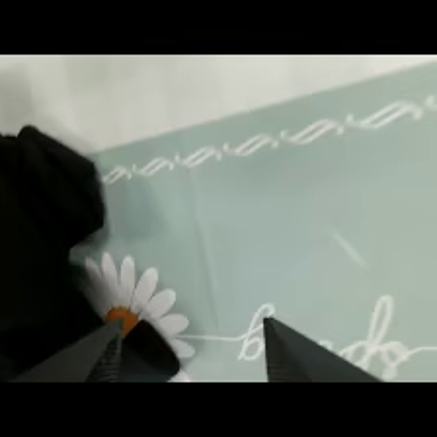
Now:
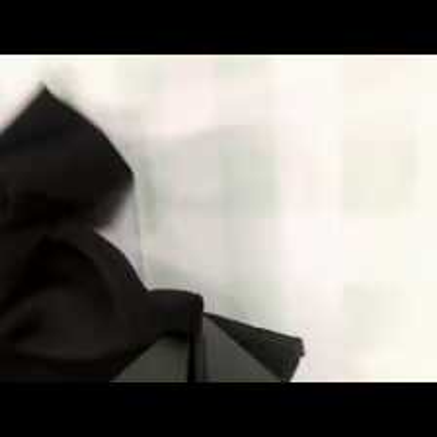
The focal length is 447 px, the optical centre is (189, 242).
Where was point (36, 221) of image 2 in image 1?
out of view
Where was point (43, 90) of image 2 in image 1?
out of view
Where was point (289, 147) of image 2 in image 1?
out of view
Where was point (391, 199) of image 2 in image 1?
out of view
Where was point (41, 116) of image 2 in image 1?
out of view
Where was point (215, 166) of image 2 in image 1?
out of view
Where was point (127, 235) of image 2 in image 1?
out of view
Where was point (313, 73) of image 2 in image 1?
out of view
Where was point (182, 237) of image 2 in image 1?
out of view
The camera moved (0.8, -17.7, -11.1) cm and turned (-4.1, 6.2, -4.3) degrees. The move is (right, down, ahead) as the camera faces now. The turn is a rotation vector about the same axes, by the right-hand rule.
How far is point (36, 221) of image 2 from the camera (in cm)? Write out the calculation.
Match in image 1: out of view, so can't triangulate
Depth by eye ≈ 33.5 cm
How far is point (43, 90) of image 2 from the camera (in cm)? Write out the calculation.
Match in image 1: out of view, so can't triangulate
Depth by eye ≈ 35.6 cm
